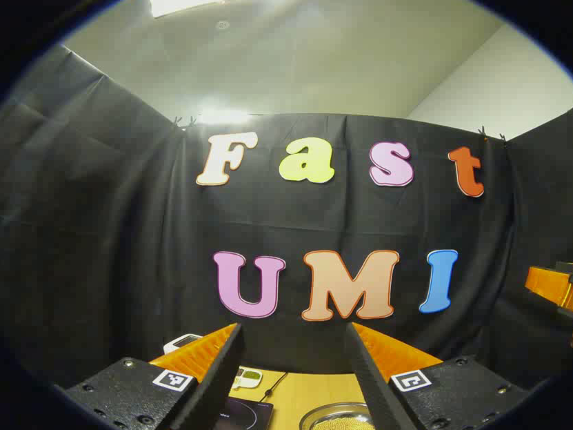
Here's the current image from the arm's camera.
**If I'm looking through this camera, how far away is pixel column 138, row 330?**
roughly 65.4 cm

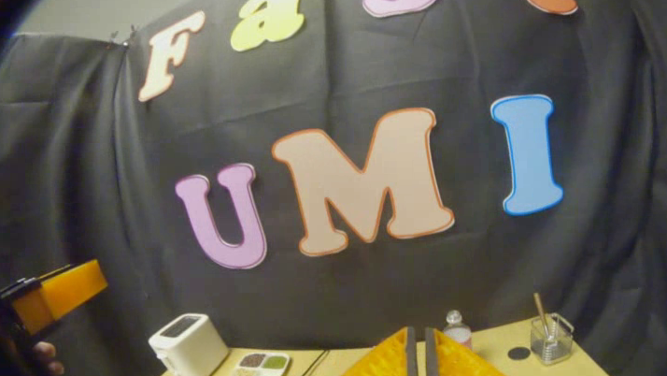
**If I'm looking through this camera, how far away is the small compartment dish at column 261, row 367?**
roughly 68.7 cm

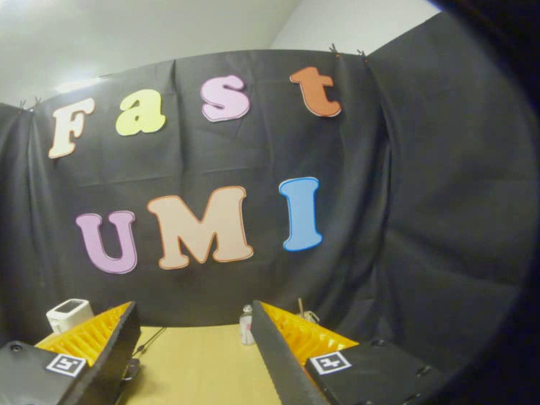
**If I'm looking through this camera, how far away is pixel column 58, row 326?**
roughly 46.2 cm

